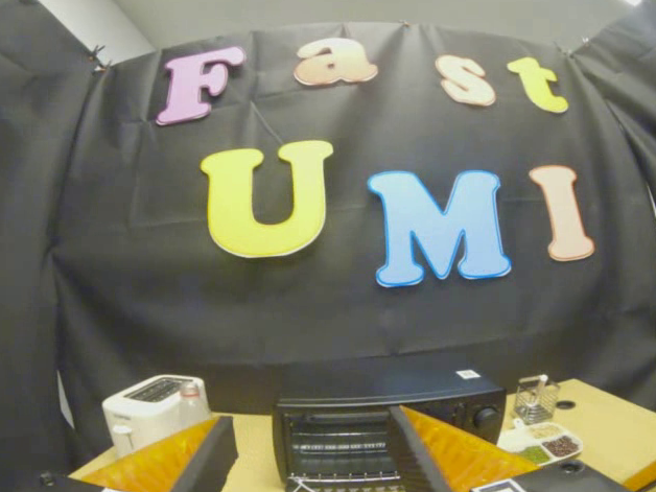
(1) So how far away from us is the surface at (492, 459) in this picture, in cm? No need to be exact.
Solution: Approx. 8 centimetres
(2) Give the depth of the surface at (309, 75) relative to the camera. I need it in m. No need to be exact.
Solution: Approx. 0.96 metres
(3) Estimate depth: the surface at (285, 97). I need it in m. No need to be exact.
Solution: Approx. 0.94 metres
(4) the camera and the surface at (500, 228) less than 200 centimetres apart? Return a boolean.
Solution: True
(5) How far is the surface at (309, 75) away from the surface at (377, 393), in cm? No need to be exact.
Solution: Approx. 103 centimetres
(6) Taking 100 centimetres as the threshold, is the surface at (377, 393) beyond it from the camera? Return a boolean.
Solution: False
